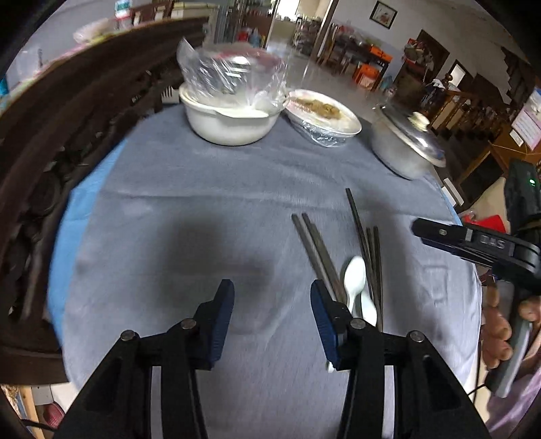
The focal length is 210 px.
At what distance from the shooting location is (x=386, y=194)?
34.5 cm

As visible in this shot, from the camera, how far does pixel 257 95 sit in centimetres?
25.6

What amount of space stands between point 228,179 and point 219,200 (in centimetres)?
3.9

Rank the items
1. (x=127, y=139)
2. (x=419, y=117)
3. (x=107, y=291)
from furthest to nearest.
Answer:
1. (x=419, y=117)
2. (x=127, y=139)
3. (x=107, y=291)

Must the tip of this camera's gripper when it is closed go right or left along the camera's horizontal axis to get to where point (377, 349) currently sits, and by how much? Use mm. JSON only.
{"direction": "right", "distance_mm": 39}

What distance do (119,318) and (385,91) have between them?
499.1 cm

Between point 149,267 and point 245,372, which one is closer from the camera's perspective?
point 245,372

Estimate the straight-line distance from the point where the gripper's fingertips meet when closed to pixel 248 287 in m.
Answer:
0.088

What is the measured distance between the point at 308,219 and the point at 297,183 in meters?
0.064

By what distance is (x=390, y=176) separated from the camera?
15.03 inches

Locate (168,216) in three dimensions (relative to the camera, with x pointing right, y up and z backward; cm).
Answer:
(-12.2, 1.8, -22.8)

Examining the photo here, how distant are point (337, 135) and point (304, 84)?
7.999 ft

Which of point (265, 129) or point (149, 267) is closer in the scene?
point (149, 267)

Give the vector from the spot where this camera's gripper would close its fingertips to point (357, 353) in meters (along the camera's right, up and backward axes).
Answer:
(0.032, -0.009, 0.070)

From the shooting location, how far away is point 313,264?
241mm

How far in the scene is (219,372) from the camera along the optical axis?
16.3cm

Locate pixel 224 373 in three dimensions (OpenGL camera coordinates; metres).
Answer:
(-0.044, -0.138, -0.163)

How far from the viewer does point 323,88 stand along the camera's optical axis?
2.159 meters

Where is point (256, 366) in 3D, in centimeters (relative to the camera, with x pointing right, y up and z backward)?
(-1.4, -13.4, -17.3)

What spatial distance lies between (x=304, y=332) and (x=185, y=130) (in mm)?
356

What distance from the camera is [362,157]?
383 millimetres

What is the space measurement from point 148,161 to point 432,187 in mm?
649

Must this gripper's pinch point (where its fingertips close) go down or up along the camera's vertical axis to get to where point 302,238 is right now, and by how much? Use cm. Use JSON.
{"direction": "up", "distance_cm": 2.6}

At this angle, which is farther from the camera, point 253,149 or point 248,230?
point 253,149

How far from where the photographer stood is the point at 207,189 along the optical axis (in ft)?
0.851

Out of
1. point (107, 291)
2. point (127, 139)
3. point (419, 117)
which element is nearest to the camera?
point (107, 291)

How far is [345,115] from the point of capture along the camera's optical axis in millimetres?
425
